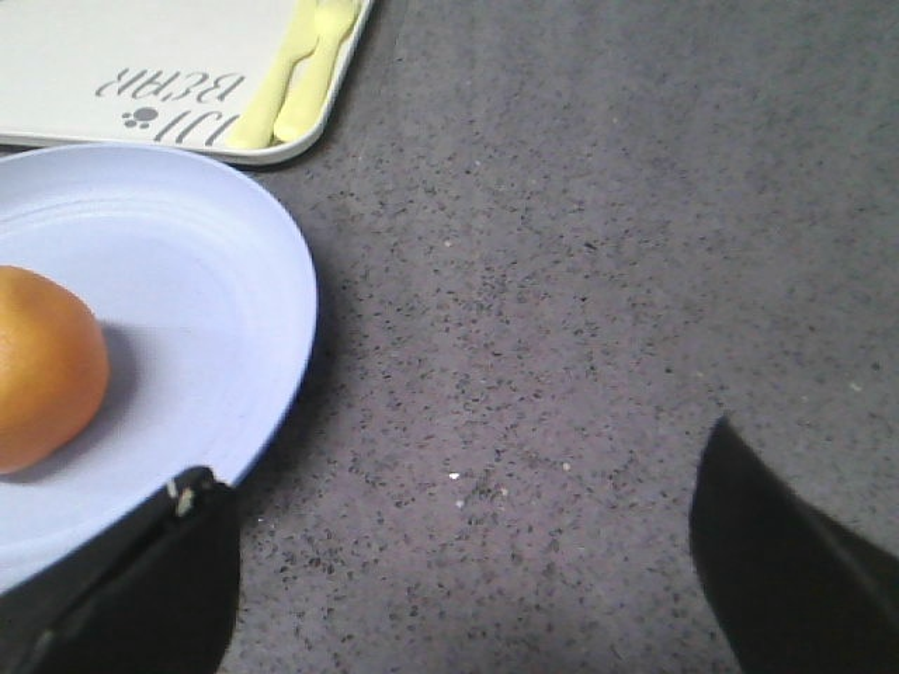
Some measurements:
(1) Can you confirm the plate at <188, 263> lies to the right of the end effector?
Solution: No
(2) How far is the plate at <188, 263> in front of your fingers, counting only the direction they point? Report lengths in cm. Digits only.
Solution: 21.0
